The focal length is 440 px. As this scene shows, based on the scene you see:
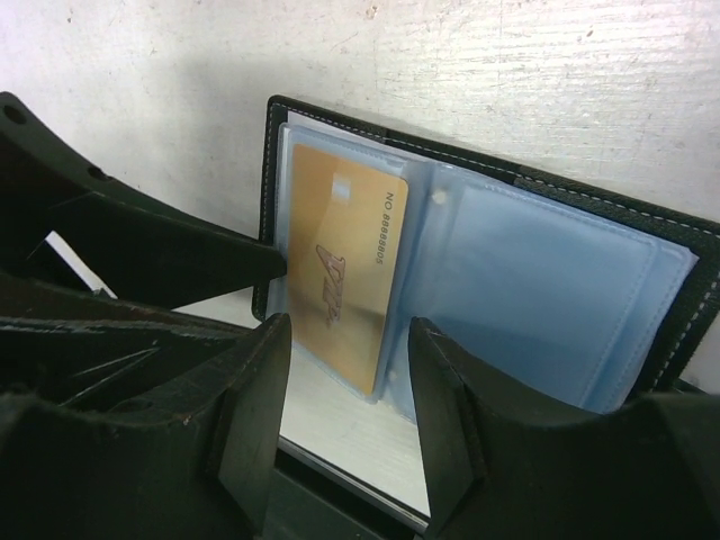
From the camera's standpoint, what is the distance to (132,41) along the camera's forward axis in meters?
0.224

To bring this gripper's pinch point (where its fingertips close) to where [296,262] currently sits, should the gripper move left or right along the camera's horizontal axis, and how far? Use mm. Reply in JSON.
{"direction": "left", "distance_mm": 22}

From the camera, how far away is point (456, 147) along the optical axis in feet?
0.452

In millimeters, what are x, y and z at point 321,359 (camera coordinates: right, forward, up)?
(-16, 188, -39)

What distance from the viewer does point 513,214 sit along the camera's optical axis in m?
0.125

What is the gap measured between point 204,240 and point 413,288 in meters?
0.086

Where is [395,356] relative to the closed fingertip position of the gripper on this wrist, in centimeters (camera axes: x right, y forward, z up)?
(1.7, 1.7, -1.4)

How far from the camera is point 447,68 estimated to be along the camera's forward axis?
0.134m

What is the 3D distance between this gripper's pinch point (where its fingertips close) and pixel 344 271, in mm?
22

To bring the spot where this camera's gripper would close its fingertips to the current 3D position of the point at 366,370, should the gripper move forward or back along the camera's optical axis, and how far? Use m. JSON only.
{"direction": "forward", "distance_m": 0.023}

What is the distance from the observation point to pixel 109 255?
17.8cm

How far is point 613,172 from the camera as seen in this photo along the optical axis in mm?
115

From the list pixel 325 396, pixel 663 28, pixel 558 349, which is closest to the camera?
pixel 663 28

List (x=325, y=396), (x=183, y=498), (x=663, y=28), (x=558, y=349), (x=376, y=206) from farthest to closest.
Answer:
(x=325, y=396), (x=376, y=206), (x=558, y=349), (x=663, y=28), (x=183, y=498)

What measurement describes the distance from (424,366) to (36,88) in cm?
33.7

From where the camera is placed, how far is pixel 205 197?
220mm

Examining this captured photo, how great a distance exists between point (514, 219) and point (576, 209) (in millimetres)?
16

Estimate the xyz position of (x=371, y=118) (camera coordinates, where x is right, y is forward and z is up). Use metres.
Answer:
(0.005, 0.154, 0.052)

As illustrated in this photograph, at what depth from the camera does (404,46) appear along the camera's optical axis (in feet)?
0.461

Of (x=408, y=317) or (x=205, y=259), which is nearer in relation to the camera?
(x=408, y=317)

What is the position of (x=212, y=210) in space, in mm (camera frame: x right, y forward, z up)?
(-72, 220, 29)

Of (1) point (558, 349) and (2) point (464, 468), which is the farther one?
(1) point (558, 349)

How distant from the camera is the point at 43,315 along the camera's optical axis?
11.9 centimetres

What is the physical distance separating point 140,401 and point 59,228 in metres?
0.127

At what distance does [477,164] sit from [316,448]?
0.159 m

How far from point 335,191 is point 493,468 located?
11.3 cm
